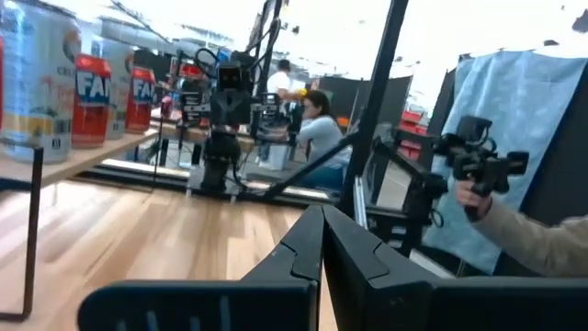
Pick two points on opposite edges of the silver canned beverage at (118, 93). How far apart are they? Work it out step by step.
Actual size: about 15.2 cm
Endpoints: (118, 41), (118, 138)
Size in pixels = 138 - 41 = 97 px
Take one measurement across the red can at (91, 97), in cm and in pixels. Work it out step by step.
Actual size: about 12.0 cm
Endpoints: (88, 147), (94, 56)
Size in pixels = sqrt((94 - 88)^2 + (147 - 56)^2) = 91 px
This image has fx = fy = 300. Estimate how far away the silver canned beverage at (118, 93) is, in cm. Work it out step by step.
Depth = focal length * actual size / size in pixels = 300 * 15.2 / 97 = 47.0 cm
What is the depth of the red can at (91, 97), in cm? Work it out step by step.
Depth = focal length * actual size / size in pixels = 300 * 12.0 / 91 = 39.6 cm
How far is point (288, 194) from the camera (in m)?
0.838
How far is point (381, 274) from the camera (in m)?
0.059
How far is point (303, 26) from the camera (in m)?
4.544
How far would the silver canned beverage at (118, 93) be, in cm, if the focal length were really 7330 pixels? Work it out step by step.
Depth = focal length * actual size / size in pixels = 7330 * 15.2 / 97 = 1148.6 cm
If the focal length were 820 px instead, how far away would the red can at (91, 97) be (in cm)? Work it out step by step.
Depth = focal length * actual size / size in pixels = 820 * 12.0 / 91 = 108.1 cm
